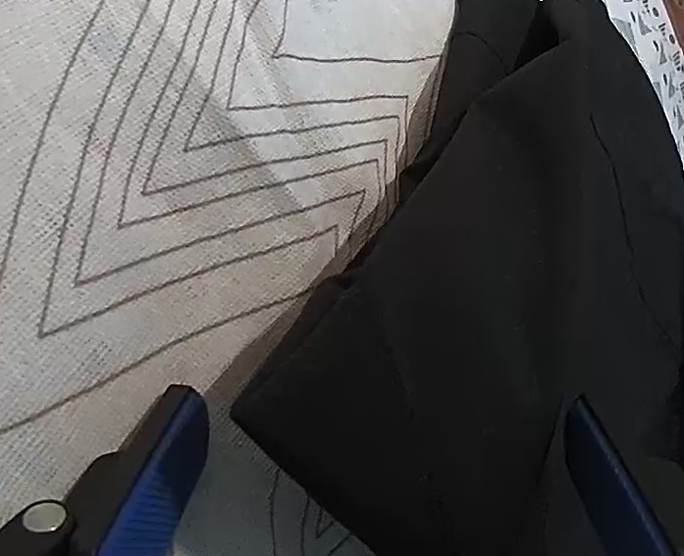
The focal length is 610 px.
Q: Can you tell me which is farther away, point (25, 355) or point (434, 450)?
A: Point (434, 450)
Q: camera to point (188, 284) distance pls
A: 11.5 cm
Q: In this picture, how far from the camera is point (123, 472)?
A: 8.6 cm
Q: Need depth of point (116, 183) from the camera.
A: 10.5 cm
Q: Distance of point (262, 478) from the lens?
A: 12.0 cm
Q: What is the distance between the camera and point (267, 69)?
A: 13.7 cm
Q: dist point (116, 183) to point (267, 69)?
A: 5.2 cm
